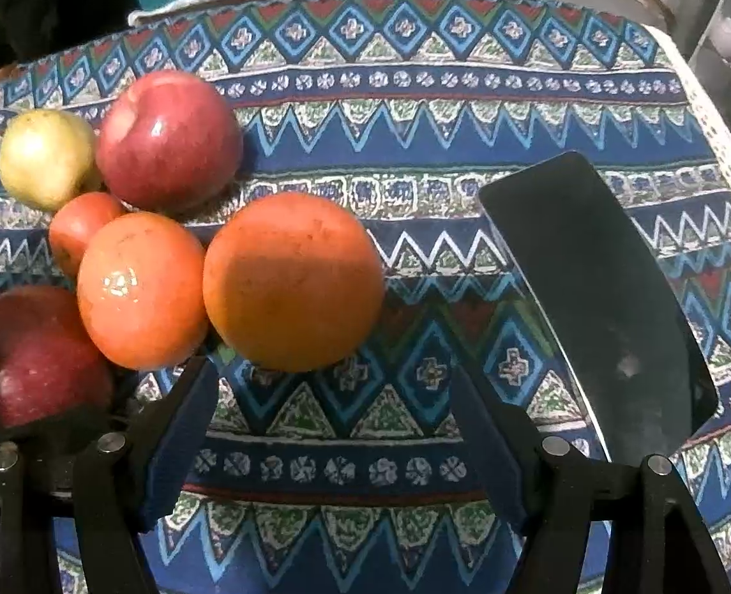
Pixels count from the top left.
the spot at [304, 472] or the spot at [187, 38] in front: The spot at [304, 472].
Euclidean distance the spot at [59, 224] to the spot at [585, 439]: 0.26 m.
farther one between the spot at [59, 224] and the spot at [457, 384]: The spot at [59, 224].
